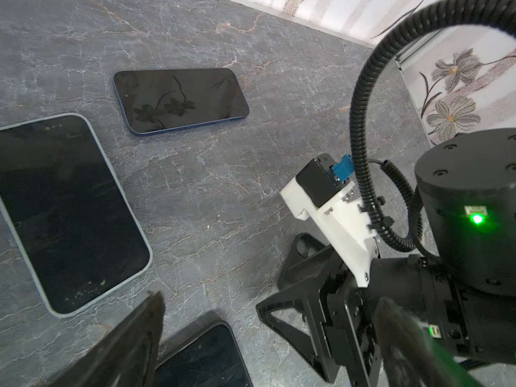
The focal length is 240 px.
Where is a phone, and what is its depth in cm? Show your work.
Location: (55, 186)
Endpoints: (25, 122), (106, 294)
Size in the image = sqrt((106 - 25)^2 + (294 - 122)^2) = 190 px
Real size: about 14.9 cm
Distance = focal length * real size / size in the image = 240 * 14.9 / 190 = 18.8 cm
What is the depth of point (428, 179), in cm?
12.8
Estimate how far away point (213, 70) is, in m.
0.314
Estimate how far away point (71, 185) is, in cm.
19.8
